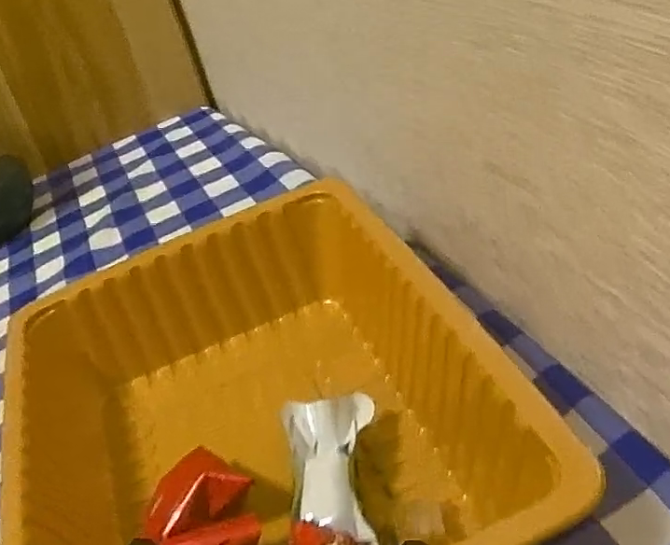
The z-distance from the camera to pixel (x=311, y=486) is 0.286 meters.
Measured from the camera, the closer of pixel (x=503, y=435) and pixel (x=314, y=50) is pixel (x=503, y=435).
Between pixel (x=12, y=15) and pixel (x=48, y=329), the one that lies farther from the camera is pixel (x=12, y=15).
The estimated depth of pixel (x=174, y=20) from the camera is 0.754 meters.
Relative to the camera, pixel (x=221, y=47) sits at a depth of 0.684 meters.
